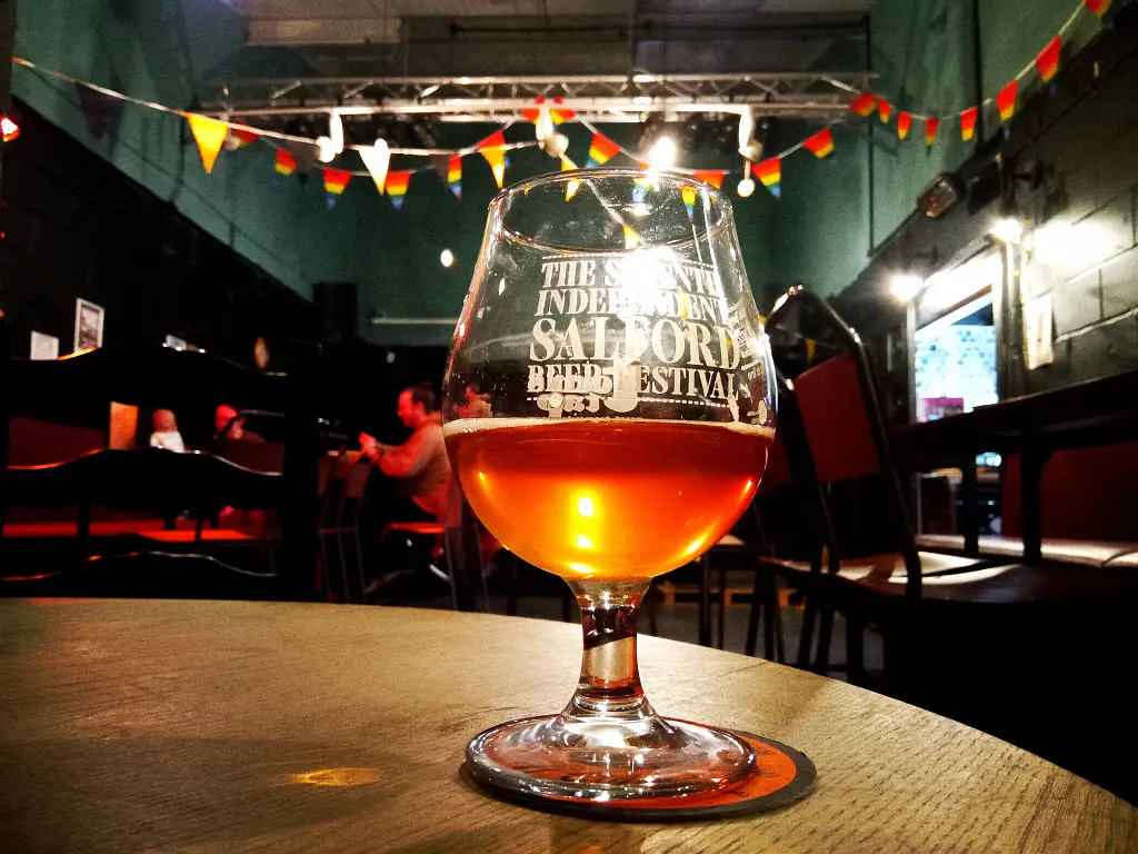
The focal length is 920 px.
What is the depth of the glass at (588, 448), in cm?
24.9
